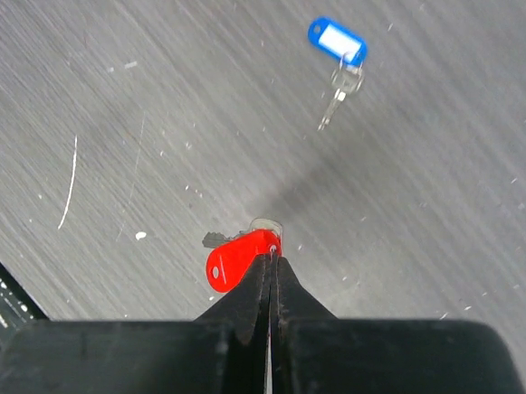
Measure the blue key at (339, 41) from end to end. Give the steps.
Actual span ≈ 4.7 cm
Edges: (311, 25), (364, 57)
Span in pixels = √((364 − 311)² + (57 − 25)²) = 62 px
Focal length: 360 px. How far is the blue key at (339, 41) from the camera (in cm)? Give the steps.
Depth = focal length × actual span / span in pixels = 360 × 4.7 / 62 = 27.3 cm
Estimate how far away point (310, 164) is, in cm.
28.3
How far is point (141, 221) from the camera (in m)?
0.30
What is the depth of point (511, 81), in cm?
26.7
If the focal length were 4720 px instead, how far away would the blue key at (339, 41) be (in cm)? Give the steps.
Depth = focal length × actual span / span in pixels = 4720 × 4.7 / 62 = 357.8 cm
